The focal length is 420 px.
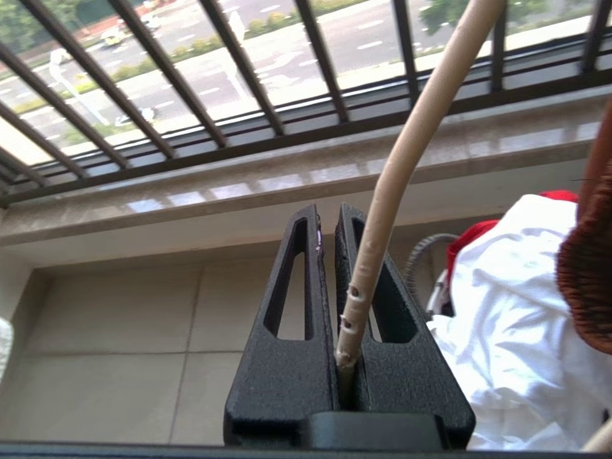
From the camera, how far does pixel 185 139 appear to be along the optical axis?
0.952 metres

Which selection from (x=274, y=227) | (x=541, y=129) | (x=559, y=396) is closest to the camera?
(x=559, y=396)

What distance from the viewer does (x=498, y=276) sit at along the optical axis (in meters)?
0.480

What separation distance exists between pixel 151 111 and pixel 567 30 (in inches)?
31.67

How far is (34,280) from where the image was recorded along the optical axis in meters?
1.302

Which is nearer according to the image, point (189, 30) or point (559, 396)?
point (559, 396)

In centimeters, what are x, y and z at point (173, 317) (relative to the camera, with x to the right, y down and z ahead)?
(-36.3, 24.1, 110.9)

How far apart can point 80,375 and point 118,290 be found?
257mm

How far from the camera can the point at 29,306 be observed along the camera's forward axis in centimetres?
127.3

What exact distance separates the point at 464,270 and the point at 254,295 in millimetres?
647

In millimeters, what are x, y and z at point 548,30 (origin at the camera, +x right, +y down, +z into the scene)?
(402, -330, 699)

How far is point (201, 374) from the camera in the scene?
3.271 feet

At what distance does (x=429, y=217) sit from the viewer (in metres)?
0.939

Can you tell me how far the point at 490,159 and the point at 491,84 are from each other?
130 mm

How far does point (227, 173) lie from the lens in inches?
37.36

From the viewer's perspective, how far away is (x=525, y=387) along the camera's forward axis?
427 mm

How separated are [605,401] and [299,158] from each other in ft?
2.167

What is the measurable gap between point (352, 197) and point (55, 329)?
1.015 m

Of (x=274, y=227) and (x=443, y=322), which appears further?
(x=274, y=227)

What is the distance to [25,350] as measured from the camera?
123.0cm

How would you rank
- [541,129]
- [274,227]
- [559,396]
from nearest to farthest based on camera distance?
[559,396] → [541,129] → [274,227]

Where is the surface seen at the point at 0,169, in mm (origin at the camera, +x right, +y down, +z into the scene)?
(-853, -167, 1117)

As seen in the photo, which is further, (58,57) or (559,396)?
(58,57)
